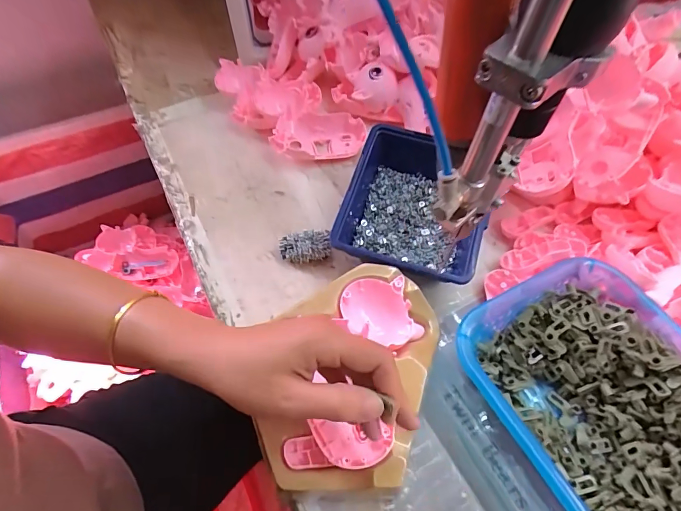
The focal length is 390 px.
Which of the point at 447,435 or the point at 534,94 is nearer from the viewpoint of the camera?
the point at 534,94

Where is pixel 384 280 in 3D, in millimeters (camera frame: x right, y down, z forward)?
(42, 23, 370)

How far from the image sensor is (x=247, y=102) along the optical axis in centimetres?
55.6

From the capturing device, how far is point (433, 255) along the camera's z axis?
42.4 cm

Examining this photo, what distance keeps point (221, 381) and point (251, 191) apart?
30.5cm

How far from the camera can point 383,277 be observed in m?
0.371

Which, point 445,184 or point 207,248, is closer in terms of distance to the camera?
point 445,184

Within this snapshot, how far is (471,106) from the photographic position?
0.645 ft

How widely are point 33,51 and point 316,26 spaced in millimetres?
747

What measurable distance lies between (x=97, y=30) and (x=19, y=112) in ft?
1.298

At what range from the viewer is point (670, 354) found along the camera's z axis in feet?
1.032

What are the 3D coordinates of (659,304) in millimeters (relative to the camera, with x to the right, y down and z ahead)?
(279, 43, 342)

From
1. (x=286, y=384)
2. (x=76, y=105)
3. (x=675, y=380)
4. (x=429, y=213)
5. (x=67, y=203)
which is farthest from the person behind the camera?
(x=67, y=203)

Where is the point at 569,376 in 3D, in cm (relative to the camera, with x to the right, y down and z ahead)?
(20.0, 10.6, 34.2)

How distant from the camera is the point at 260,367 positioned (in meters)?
0.233

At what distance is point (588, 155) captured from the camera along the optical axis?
0.425 meters

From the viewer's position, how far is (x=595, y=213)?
1.404 feet

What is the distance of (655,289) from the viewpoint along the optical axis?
34.5 centimetres

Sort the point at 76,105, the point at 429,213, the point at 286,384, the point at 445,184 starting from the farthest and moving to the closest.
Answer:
the point at 76,105
the point at 429,213
the point at 286,384
the point at 445,184

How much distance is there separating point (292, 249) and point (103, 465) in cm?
26.4

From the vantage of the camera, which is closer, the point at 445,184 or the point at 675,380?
the point at 445,184

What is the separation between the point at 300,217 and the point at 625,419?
0.370 meters

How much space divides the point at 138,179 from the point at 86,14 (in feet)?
1.568
